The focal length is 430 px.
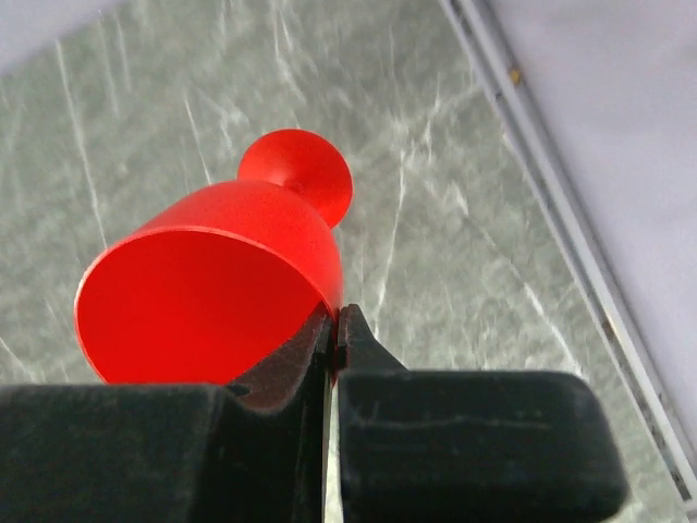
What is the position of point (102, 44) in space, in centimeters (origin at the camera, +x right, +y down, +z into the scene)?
(-23.5, -19.8, 39.2)

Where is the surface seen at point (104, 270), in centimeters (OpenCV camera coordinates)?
(-8.0, 0.4, 13.5)

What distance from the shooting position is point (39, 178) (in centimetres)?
40.8

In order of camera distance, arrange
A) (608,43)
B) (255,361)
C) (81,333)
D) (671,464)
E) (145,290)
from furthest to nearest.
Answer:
(671,464) > (608,43) > (255,361) > (145,290) > (81,333)

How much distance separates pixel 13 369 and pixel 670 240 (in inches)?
24.82

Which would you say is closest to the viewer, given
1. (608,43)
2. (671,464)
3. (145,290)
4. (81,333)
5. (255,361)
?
(81,333)

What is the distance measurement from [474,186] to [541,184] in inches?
2.32

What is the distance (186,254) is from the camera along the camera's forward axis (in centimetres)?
17.0

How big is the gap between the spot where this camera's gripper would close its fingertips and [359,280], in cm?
23.9

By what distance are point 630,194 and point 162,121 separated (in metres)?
0.419

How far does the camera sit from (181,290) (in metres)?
0.171

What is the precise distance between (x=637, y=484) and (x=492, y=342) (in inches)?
7.20

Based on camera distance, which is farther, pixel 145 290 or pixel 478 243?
pixel 478 243

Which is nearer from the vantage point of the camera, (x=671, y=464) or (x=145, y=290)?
(x=145, y=290)

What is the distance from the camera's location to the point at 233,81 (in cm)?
38.4

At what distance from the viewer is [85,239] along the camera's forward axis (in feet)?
1.343

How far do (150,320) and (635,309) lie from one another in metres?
0.388

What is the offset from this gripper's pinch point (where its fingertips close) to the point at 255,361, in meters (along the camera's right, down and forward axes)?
(-0.039, 0.026, 0.029)

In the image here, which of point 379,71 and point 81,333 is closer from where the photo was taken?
point 81,333

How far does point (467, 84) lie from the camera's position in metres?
0.367

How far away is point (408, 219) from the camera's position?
0.380m

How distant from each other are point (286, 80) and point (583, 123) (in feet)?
0.851

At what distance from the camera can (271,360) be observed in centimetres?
9.5

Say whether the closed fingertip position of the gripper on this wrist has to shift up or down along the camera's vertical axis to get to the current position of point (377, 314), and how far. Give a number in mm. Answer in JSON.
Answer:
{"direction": "down", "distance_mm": 34}

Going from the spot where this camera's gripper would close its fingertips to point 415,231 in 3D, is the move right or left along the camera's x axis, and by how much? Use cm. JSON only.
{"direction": "right", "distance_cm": 5.5}

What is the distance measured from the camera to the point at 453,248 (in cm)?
37.9

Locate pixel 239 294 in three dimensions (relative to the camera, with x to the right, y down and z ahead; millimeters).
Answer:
(-51, 16, 185)
